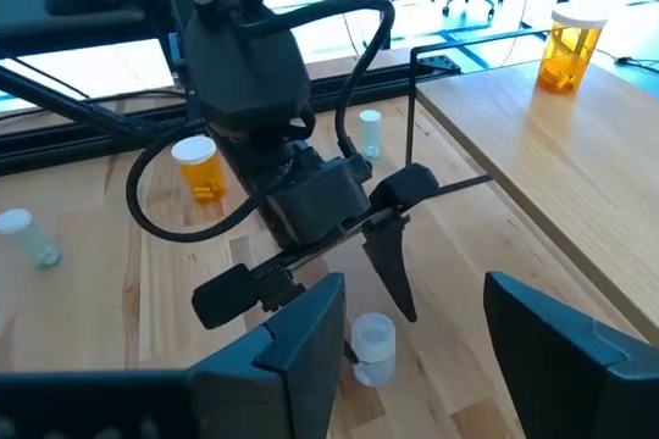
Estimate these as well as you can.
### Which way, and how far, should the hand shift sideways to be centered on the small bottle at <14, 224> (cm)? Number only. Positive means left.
34.9

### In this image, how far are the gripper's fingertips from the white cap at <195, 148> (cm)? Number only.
40.1

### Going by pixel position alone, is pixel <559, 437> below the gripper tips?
yes

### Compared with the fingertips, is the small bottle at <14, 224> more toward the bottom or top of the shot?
top

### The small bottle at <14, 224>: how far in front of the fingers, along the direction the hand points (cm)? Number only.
23.5

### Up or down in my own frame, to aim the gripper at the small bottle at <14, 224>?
down

